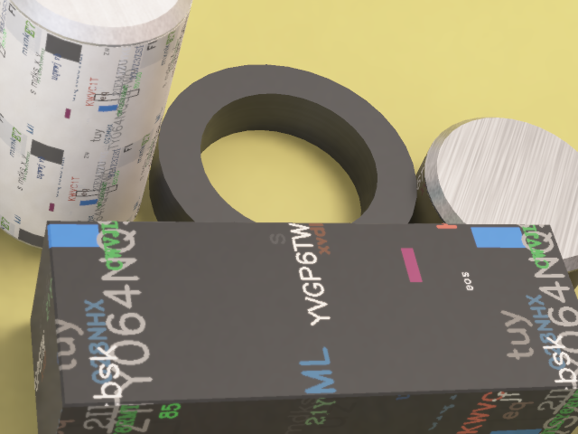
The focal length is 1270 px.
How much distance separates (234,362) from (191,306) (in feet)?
0.081

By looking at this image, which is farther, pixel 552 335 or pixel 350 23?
pixel 350 23

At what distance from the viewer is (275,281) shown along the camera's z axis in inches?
17.28

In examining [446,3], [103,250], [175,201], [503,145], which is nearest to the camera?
[103,250]

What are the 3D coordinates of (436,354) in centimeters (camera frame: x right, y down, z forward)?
(5.1, 4.7, 43.7)

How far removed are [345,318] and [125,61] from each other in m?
0.114

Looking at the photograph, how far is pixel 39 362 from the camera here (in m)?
0.449

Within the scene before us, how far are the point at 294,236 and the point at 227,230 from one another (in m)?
0.025

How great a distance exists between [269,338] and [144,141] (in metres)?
0.093

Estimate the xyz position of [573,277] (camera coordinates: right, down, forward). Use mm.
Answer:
(118, 25, 529)

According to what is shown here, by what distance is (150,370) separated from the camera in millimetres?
405

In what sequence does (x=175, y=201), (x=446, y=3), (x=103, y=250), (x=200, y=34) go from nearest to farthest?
(x=103, y=250) < (x=175, y=201) < (x=200, y=34) < (x=446, y=3)

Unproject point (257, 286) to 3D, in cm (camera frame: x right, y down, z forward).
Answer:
(-1.1, 2.4, 43.6)

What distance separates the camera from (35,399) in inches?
18.07

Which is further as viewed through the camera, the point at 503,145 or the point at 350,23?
the point at 350,23

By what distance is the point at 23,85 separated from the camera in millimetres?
434

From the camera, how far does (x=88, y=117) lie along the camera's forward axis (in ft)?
1.437

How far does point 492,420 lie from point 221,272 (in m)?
0.111

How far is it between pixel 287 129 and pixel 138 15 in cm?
16.2

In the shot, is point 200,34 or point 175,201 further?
point 200,34

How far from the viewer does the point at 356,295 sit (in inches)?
17.48

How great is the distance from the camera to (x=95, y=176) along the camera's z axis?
46.5cm

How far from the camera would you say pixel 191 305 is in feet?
1.392
